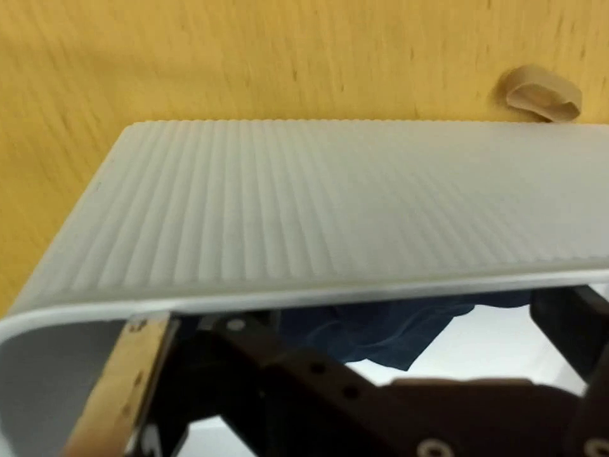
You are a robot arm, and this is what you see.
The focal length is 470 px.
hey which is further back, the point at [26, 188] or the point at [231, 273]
The point at [26, 188], I'd say.

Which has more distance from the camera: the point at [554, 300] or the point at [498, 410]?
The point at [554, 300] is the more distant one.

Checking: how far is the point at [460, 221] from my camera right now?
I'd say 15.5 centimetres.

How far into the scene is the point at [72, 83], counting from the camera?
Estimated at 23.9 centimetres.

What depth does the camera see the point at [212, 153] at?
Approximately 20.6 centimetres.

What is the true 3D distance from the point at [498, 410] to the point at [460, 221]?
7.8 centimetres or so.

